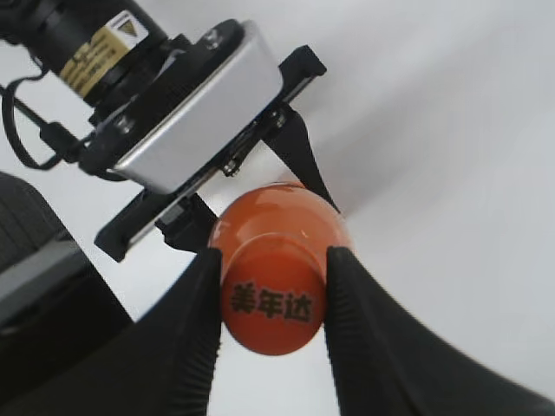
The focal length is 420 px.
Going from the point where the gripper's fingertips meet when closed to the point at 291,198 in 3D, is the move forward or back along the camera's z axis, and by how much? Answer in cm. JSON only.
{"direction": "forward", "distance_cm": 3.6}

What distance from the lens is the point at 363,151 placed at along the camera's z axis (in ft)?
1.123

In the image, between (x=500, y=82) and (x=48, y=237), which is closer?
(x=500, y=82)

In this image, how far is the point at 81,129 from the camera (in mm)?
350

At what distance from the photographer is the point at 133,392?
60 mm

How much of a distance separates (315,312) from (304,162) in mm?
144

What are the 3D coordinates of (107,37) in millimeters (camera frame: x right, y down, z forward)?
(-78, -70, 194)

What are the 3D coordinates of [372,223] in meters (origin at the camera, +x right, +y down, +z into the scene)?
(0.075, 0.025, 0.346)

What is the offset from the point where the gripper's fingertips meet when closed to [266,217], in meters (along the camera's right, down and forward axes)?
(-0.003, -0.017, 0.026)

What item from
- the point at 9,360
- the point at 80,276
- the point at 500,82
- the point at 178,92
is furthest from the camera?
the point at 80,276

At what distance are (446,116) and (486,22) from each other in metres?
0.077

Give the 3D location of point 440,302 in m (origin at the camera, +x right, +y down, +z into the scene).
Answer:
(0.131, 0.089, 0.348)

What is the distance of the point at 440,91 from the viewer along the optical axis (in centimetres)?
33.6

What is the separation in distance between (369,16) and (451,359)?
0.315 meters

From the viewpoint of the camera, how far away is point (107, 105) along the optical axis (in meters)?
0.201

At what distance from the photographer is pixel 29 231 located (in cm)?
101.0

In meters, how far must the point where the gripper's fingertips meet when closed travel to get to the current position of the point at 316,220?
0.032

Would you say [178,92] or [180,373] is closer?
[180,373]

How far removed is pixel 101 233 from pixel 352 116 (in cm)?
20.6

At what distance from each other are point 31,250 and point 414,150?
980 millimetres

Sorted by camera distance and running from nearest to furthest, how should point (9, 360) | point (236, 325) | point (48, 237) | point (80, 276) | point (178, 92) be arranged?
1. point (236, 325)
2. point (178, 92)
3. point (9, 360)
4. point (80, 276)
5. point (48, 237)

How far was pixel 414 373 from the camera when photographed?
65 millimetres

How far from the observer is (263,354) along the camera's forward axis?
0.370 feet

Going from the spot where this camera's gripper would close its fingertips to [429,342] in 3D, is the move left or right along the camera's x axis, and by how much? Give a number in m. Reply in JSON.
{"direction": "right", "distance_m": 0.027}

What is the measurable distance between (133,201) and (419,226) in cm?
22.1

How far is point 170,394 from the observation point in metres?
0.062

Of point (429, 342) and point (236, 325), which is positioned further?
point (236, 325)
